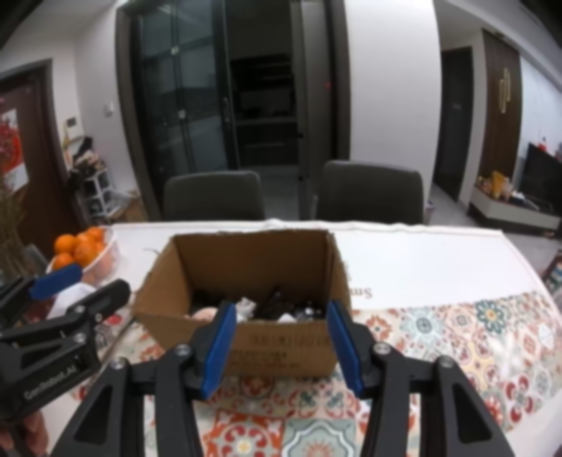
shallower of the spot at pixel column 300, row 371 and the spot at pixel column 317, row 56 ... the spot at pixel column 300, row 371
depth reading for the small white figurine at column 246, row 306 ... 0.31 m
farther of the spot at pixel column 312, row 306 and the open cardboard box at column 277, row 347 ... the spot at pixel column 312, row 306
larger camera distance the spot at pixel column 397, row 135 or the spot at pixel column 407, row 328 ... the spot at pixel column 397, row 135
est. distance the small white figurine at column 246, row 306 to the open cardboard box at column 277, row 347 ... 0.12 m
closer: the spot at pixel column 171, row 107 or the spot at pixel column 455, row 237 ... the spot at pixel column 455, row 237
